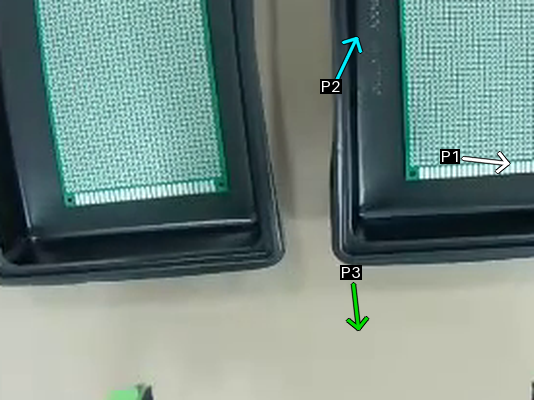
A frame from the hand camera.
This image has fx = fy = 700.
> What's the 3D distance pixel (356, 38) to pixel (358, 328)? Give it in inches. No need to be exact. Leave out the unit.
6
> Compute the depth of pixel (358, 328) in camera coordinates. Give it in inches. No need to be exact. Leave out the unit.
13
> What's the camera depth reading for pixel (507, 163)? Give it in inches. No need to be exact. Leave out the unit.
12
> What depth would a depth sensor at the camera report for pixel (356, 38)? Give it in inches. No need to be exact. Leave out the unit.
11
